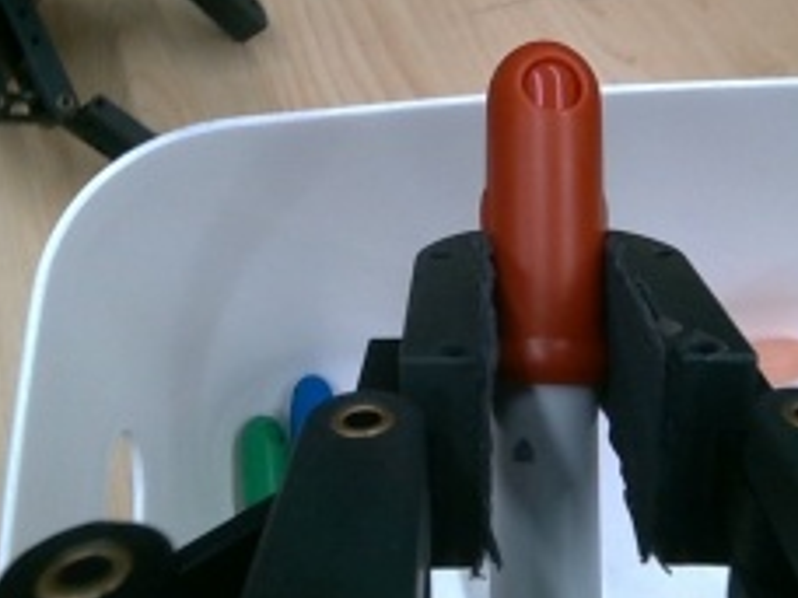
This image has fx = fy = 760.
the orange marker at (540, 197) width estimate (millimeters): 17
the orange marker at (540, 197) camera depth (millimeters): 103
